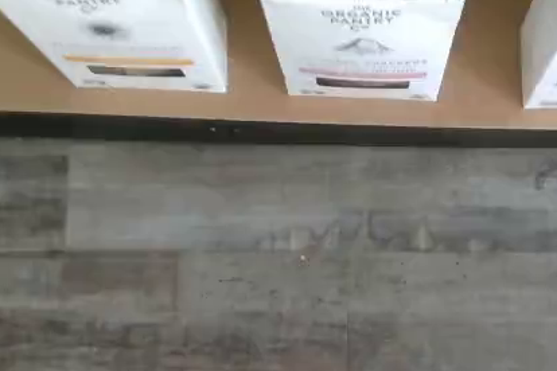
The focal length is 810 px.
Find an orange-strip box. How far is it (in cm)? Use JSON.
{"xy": [101, 26], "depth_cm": 53.5}
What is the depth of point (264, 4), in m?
0.484
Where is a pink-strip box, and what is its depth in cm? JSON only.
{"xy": [361, 26], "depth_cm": 50.9}
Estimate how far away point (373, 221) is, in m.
0.715
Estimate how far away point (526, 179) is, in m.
0.722
